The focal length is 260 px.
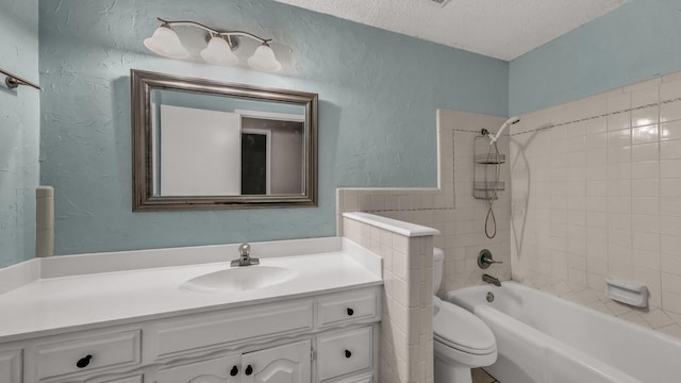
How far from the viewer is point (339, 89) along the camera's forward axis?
5.49 feet

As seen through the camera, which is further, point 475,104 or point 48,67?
point 475,104

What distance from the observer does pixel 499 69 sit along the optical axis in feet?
7.17

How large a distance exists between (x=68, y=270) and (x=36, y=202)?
1.11ft

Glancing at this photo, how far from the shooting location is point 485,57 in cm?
212

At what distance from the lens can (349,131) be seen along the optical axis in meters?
1.70

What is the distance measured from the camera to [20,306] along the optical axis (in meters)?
0.92

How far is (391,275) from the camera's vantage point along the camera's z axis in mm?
1151

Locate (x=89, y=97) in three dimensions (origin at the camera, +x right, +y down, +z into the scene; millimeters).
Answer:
(-1200, -451, 1237)

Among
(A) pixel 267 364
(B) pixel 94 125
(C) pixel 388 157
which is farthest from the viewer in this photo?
(C) pixel 388 157

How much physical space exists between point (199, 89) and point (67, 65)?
1.81 feet

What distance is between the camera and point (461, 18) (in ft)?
5.51

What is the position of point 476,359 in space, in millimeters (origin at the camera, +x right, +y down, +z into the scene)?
(638, 788, 1216)

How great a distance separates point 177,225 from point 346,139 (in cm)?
109

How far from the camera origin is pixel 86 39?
4.04 ft

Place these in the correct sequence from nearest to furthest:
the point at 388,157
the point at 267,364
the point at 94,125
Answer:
the point at 267,364 < the point at 94,125 < the point at 388,157

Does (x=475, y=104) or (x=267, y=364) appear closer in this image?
(x=267, y=364)

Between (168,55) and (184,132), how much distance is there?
0.37 meters

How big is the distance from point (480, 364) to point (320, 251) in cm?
98

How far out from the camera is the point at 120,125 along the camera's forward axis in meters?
1.28

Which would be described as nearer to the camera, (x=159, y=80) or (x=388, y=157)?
(x=159, y=80)

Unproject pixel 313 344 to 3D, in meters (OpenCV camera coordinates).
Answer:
(-0.12, 0.66, 1.11)

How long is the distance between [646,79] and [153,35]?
263 centimetres
